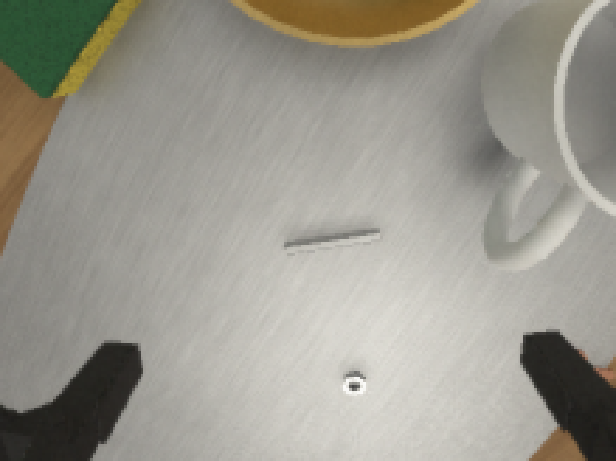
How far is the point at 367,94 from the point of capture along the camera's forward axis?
217 mm

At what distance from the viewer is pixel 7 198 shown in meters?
0.241

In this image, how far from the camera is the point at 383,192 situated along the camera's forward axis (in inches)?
9.02

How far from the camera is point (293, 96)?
0.219 meters
